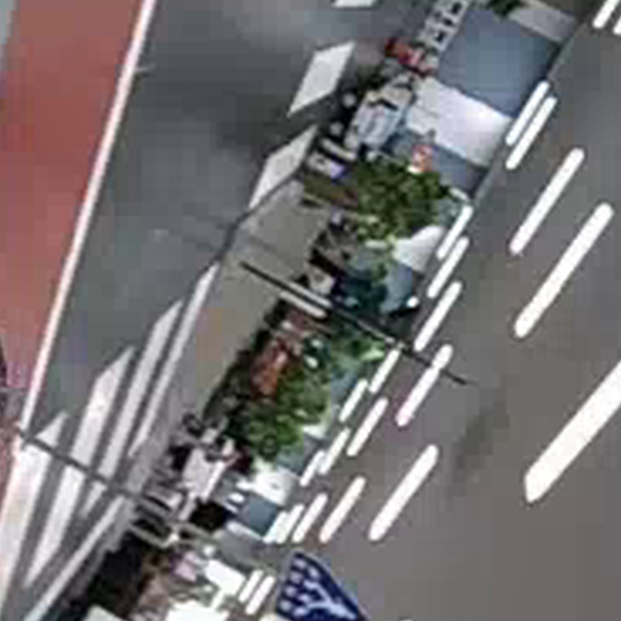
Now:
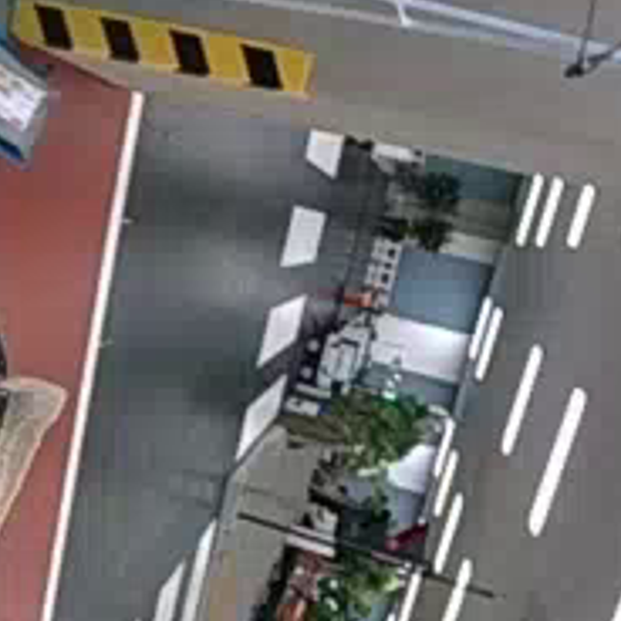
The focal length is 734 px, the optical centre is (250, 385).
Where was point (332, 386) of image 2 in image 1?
[359, 149]
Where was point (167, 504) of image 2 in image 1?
[174, 242]
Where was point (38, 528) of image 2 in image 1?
[53, 248]
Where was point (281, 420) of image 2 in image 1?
[300, 175]
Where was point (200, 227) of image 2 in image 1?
out of view
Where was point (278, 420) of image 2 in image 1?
[297, 175]
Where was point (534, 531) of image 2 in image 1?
[520, 334]
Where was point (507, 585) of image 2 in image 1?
[480, 376]
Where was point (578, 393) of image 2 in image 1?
[605, 208]
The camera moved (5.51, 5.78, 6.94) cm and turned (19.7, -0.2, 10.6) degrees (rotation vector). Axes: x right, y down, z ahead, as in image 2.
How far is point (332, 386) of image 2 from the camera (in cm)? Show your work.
Same point in image 1: (359, 149)
Lens distortion: small
Without the rotation = (359, 149) rotated by (-19.7, 0.2, -10.6) degrees = (336, 392)
Disparity in y = 392 - 386 = 6 px, too small to triangulate
Depth ≈ 956.4 cm
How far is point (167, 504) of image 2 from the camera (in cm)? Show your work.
Same point in image 1: (174, 242)
Lens distortion: small
Without the rotation = (174, 242) rotated by (-19.7, 0.2, -10.6) degrees = (175, 512)
Disparity in x = 175 - 167 = 8 px, too small to triangulate
Depth ≈ 484.1 cm
